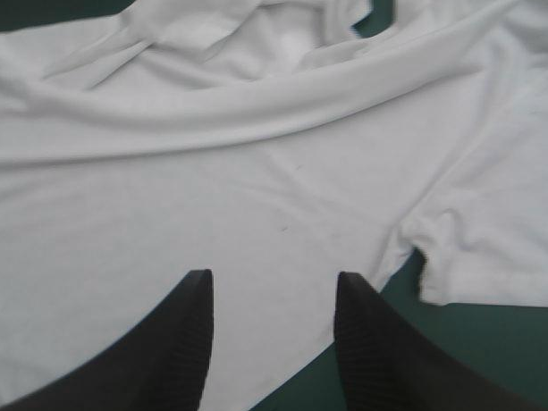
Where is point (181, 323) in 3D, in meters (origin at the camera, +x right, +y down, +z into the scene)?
(-0.018, 0.024, 0.090)

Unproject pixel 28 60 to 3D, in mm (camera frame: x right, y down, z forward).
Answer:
(-240, -142, 426)

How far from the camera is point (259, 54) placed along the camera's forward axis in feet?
1.256

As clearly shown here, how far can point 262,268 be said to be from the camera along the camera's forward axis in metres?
0.360

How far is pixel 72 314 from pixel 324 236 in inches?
8.85

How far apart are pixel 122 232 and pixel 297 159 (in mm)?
163

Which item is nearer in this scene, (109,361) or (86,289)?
(109,361)

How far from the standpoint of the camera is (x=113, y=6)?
418 mm

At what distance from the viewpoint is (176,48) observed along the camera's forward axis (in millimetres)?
398

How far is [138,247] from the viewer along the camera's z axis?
37.9cm

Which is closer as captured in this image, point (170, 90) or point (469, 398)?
point (469, 398)

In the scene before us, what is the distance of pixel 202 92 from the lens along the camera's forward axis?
1.275 feet

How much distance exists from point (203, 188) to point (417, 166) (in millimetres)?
177

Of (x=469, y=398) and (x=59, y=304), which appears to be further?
(x=59, y=304)

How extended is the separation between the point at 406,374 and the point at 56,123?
1.366 feet

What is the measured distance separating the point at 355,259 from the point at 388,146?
9.4cm

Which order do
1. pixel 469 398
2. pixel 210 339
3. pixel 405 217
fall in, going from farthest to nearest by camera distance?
pixel 405 217
pixel 210 339
pixel 469 398

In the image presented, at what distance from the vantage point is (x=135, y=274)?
377 mm

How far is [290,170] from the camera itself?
0.366 meters

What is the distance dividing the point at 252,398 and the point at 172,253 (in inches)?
5.14

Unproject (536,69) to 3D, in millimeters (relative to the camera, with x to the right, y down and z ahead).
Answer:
(209, -109, 353)

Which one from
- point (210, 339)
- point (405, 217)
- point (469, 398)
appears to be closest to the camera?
point (469, 398)

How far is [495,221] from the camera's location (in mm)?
338
